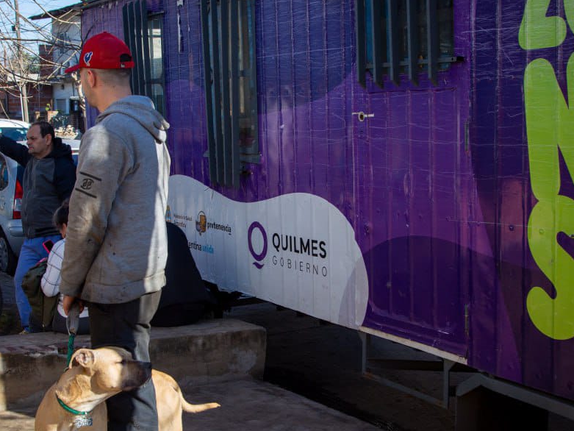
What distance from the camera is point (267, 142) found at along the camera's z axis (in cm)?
634

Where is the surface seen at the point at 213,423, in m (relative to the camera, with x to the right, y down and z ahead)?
(-0.46, 1.31, 5.30)

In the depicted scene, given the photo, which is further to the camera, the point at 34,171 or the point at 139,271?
the point at 34,171

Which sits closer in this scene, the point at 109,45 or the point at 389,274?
the point at 109,45

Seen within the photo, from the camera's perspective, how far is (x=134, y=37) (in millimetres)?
7974

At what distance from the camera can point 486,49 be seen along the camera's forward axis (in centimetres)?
442

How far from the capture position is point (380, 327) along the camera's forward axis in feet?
17.3

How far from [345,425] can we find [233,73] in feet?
9.49

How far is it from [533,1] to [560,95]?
488 mm

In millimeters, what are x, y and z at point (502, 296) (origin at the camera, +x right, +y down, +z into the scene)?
(1108, 414, 4360)

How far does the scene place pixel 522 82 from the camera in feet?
13.8

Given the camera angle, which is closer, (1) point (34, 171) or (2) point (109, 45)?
(2) point (109, 45)

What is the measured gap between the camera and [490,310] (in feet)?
14.5

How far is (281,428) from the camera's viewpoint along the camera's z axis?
521cm

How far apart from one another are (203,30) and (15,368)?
313 centimetres

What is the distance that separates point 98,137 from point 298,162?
2.54 m

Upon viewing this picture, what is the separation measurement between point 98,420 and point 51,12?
21.3ft

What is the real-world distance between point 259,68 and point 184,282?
1706 mm

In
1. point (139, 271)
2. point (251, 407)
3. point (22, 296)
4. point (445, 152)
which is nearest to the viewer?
point (139, 271)

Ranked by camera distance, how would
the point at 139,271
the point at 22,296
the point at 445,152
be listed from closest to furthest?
the point at 139,271, the point at 445,152, the point at 22,296

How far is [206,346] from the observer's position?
19.8ft

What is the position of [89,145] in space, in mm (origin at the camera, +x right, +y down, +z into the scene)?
(-854, -303, 3618)

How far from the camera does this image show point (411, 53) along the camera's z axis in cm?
482
